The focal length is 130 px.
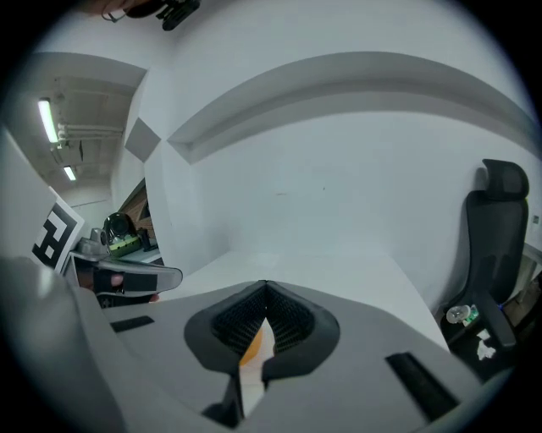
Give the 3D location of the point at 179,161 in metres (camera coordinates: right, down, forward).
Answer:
(-0.561, -0.341, 0.646)

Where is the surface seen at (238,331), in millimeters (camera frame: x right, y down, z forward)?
(-22, 79, 69)

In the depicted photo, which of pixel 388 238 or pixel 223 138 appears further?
pixel 223 138

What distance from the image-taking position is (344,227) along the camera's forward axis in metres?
0.45

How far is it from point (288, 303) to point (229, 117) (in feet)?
2.48

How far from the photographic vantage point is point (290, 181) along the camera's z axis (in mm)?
499

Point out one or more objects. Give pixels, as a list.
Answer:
- food (253, 347)

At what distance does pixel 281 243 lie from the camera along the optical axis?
0.57m

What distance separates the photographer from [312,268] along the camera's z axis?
440 millimetres

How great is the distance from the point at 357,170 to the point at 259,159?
396 millimetres

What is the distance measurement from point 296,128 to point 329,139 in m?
0.13

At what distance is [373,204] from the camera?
391 millimetres

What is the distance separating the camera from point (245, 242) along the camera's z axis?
0.66 metres

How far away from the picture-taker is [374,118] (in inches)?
12.58

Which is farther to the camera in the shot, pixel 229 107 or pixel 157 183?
pixel 157 183

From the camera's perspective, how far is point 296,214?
0.52 m

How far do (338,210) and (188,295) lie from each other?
60.9 cm

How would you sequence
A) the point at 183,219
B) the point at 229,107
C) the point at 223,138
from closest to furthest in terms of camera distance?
the point at 229,107, the point at 223,138, the point at 183,219
